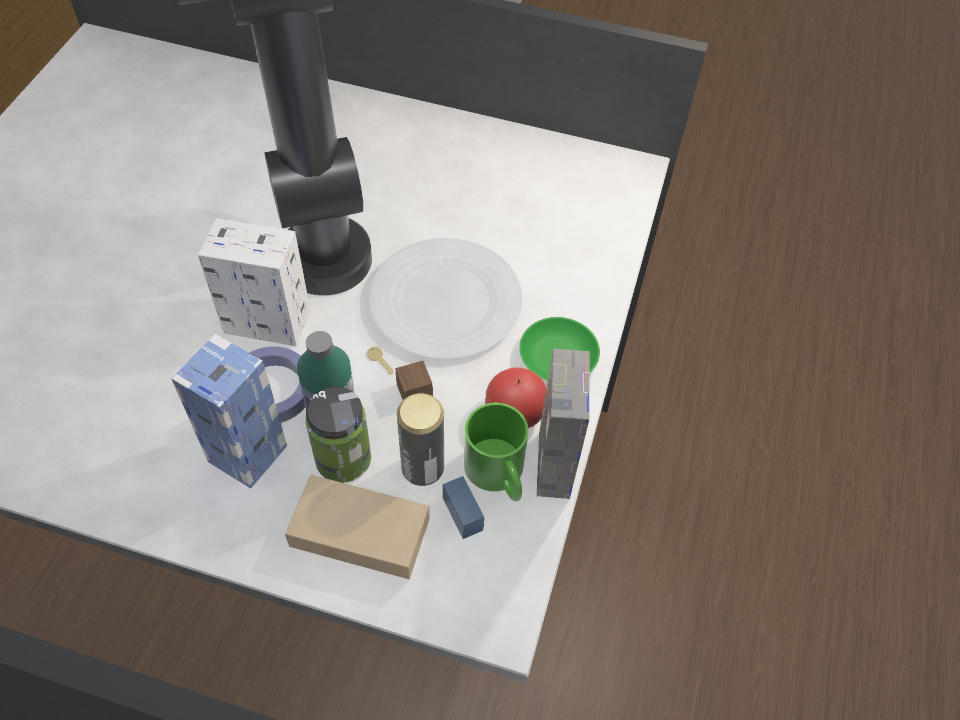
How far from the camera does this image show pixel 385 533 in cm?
105.8

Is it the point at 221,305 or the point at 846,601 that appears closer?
the point at 221,305

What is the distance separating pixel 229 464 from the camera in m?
1.099

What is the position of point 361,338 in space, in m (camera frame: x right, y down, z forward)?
(-0.160, -0.029, 1.255)

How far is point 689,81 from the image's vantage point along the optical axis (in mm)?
1350

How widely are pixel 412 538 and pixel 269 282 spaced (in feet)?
1.175

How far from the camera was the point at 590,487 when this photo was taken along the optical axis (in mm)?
1995

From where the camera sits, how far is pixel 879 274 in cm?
236.2

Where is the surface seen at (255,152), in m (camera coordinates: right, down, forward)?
(-0.351, -0.324, 1.452)

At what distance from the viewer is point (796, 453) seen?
2058 mm

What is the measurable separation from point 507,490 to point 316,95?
0.517 meters

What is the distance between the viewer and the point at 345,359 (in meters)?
1.089

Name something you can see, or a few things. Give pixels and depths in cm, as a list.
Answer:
- plate (445, 298): 129.4 cm
- box (231, 409): 99.2 cm

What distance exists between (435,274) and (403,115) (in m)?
0.342

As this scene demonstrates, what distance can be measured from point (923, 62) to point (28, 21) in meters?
2.743

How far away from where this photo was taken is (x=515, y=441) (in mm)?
1149

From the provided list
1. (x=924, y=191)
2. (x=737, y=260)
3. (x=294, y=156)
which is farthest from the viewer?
(x=924, y=191)

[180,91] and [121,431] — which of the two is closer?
[121,431]
